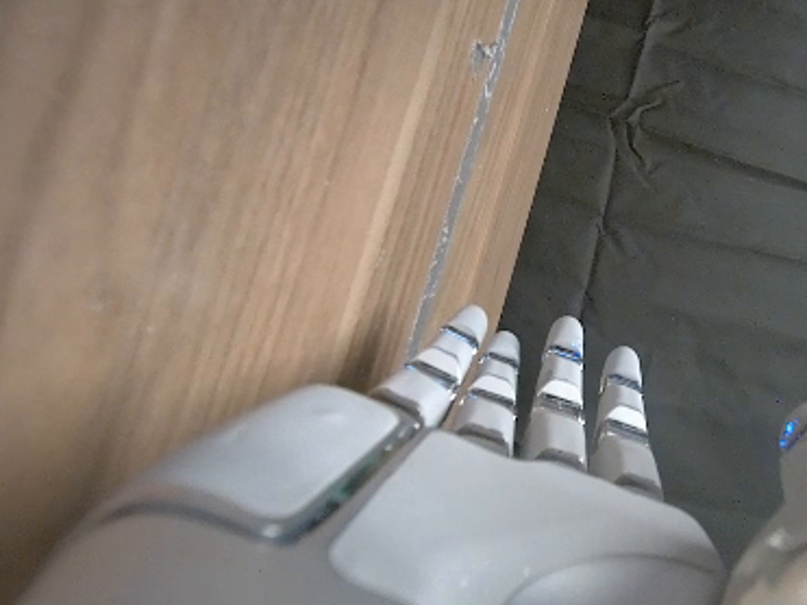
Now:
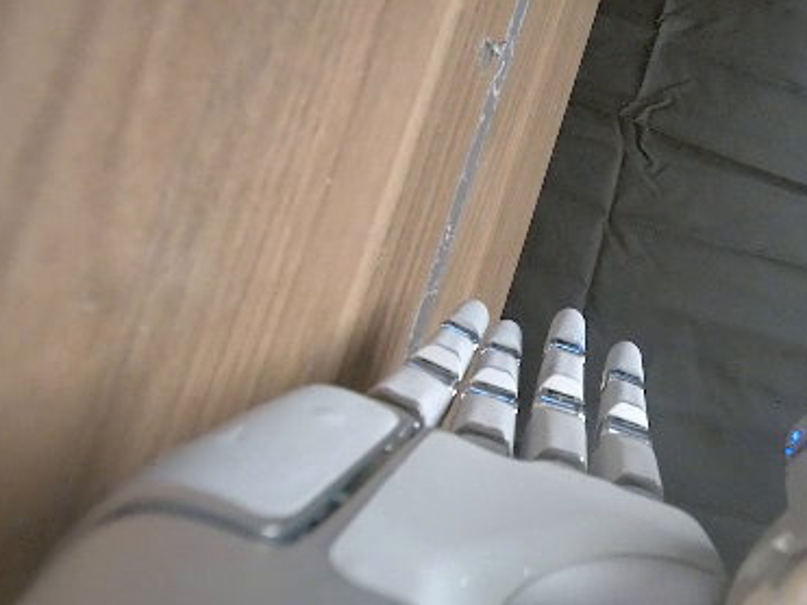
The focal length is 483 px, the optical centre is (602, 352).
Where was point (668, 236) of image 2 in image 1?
[663, 235]
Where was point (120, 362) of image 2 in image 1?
[128, 363]
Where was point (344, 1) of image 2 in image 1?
[338, 3]
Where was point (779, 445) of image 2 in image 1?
[774, 437]
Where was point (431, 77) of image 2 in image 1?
[424, 79]
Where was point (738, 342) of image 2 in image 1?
[736, 338]
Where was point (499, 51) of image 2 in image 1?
[490, 53]
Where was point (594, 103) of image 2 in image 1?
[586, 105]
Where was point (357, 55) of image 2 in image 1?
[352, 57]
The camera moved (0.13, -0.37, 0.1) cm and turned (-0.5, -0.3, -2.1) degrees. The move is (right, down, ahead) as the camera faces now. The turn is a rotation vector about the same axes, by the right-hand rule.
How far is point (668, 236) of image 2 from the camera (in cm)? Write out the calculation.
Match in image 1: (663, 235)
Lens distortion: small, but non-square pixels can throw off triangulation
Depth ≈ 57.2 cm
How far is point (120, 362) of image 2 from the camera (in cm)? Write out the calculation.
Match in image 1: (128, 363)
Lens distortion: small
Without the rotation = (128, 363) rotated by (0.5, 0.3, 2.1) degrees = (133, 341)
Disparity in y = 341 - 362 = -21 px
Pixels from centre = 341 - 352 = -11 px
Depth = (focal length * move down - pixels from centre * move ahead) / disparity = (483 * (-0.37) - (-11) * 0.1) / (-21) = (-178.71 - (-1.1)) / (-21) = -177.61 / (-21) = 8.5 cm
